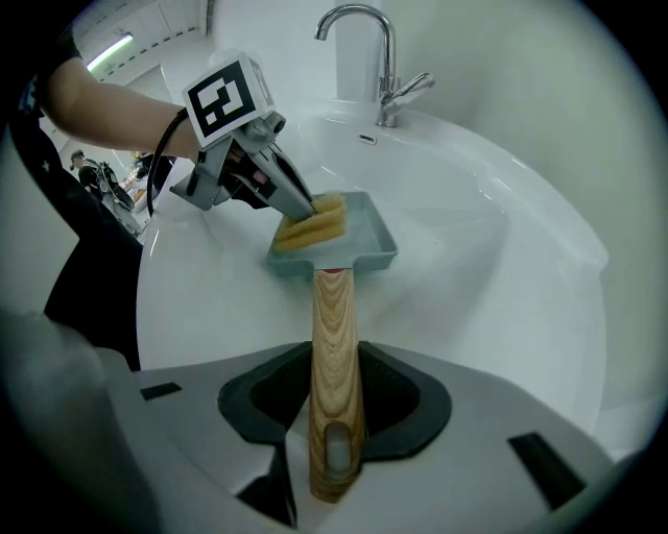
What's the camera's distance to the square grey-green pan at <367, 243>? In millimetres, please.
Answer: 247
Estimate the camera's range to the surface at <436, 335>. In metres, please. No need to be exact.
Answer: 0.17
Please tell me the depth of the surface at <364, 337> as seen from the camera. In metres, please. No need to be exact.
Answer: 0.18
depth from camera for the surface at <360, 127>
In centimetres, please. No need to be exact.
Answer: 28
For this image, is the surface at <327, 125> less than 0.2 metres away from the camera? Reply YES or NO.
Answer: NO
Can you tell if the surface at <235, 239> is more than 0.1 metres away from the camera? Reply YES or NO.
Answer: YES
